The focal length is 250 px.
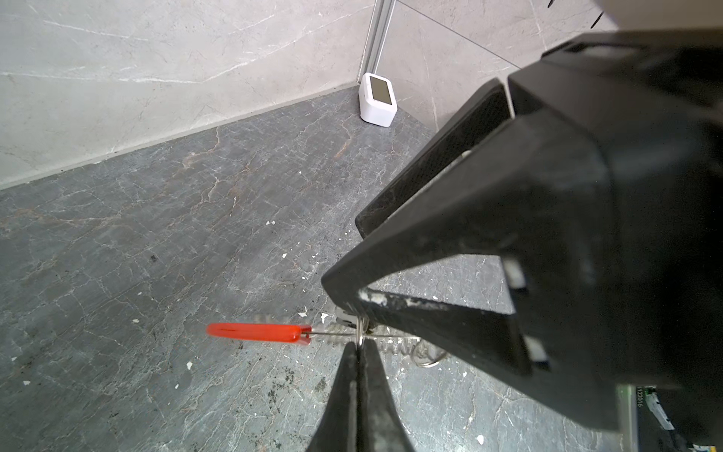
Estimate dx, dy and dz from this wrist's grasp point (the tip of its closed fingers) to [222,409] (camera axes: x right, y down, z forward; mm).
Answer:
(-125, 114, 134)

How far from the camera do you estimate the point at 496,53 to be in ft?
1.794

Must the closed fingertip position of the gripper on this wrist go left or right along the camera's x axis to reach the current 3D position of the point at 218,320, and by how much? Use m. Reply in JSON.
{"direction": "left", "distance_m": 0.152}

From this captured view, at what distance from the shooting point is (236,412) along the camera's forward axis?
0.230 metres

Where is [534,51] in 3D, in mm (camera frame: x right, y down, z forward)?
(348, -308, 507)

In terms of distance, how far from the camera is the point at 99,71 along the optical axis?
318 millimetres

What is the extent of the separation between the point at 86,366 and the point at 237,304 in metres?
0.124

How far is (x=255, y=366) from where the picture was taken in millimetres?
254

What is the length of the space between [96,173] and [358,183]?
36.6cm

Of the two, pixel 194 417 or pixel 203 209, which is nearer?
pixel 194 417

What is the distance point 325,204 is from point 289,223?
2.69 inches

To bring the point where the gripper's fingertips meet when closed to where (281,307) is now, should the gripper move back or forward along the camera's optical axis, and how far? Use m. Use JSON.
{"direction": "forward", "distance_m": 0.199}

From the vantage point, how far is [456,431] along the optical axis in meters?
0.265

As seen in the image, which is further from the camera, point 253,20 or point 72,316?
point 253,20

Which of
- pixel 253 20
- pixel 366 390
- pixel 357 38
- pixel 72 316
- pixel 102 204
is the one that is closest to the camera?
pixel 366 390

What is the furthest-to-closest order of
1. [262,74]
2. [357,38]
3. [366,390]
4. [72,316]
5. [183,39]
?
1. [357,38]
2. [262,74]
3. [183,39]
4. [72,316]
5. [366,390]

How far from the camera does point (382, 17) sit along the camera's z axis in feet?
2.103

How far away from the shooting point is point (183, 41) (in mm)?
367

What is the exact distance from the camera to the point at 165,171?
1.194 feet

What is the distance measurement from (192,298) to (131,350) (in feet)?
0.198

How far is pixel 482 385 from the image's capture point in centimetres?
30.0

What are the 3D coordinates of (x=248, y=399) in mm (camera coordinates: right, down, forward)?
(-106, 162, 238)

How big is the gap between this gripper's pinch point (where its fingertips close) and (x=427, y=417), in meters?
0.237

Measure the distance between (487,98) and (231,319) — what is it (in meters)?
0.299

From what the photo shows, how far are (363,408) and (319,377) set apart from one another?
0.227 meters

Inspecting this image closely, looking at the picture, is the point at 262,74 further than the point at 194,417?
Yes

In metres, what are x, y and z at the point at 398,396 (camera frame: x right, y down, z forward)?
(0.040, 0.181, 0.271)
